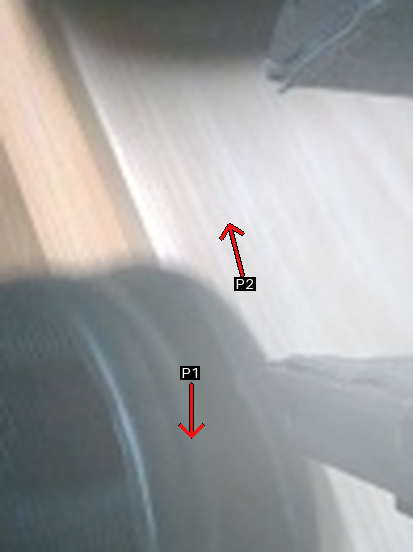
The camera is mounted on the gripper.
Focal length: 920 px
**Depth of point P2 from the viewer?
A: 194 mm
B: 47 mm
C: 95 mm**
A

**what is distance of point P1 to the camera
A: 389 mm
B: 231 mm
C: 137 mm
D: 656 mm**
C

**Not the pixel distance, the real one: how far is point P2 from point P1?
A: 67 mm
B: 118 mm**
A

